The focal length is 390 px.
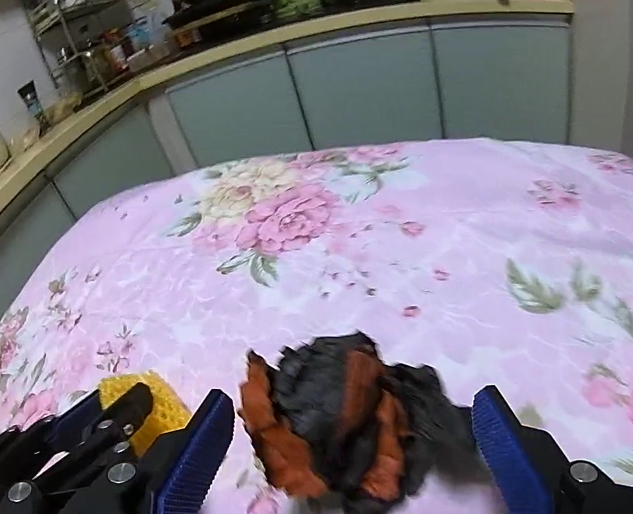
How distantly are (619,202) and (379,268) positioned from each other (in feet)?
0.648

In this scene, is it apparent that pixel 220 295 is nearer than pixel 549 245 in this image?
No

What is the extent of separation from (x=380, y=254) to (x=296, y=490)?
0.167 m

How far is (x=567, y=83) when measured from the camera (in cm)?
82.3

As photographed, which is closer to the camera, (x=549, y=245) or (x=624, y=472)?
(x=624, y=472)

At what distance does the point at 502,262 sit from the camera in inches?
8.54

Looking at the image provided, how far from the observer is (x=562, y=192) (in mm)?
255

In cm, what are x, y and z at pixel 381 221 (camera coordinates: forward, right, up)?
(27.5, 4.6, 2.6)

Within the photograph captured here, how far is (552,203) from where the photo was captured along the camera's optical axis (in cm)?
24.7

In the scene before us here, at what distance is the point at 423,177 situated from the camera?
0.304 m

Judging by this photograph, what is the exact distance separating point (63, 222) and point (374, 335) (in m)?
0.766

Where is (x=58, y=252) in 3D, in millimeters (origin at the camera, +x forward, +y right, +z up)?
(391, -308, 14)

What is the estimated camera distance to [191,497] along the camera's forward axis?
7.8 centimetres

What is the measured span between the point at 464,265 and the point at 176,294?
0.670 ft

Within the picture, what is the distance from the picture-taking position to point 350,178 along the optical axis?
326 mm

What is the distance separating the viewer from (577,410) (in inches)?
5.40

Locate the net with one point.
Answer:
(160, 400)

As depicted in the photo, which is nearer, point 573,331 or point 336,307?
point 573,331
